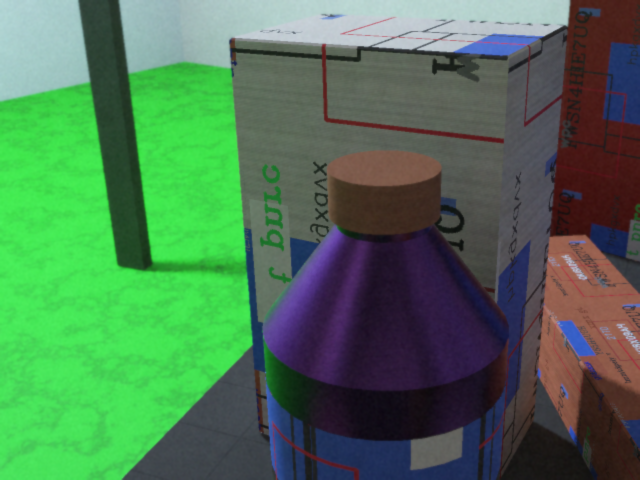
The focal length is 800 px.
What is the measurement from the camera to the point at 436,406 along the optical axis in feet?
0.66

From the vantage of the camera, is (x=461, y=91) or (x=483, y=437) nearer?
(x=483, y=437)

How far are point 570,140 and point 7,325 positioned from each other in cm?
151.9

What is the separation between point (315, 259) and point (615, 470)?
158mm

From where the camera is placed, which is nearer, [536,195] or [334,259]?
[334,259]

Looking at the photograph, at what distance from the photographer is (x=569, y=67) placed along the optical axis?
495mm

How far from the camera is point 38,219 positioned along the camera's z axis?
2.34 meters

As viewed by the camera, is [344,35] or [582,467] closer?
[344,35]

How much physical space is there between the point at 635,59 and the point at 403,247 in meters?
0.33

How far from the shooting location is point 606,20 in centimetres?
47.0

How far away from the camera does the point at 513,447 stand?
1.088 feet

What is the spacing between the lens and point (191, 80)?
407.7 centimetres

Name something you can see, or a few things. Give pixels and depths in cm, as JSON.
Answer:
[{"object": "bottle", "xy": [385, 340], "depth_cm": 19.9}]

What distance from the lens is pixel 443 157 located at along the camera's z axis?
0.26 metres

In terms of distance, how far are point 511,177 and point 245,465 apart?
0.17m

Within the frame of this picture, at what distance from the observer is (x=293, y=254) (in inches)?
12.11

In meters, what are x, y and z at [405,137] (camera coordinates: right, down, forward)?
(0.028, -0.034, 0.265)

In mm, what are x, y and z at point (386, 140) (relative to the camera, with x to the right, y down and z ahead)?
(22, -33, 269)
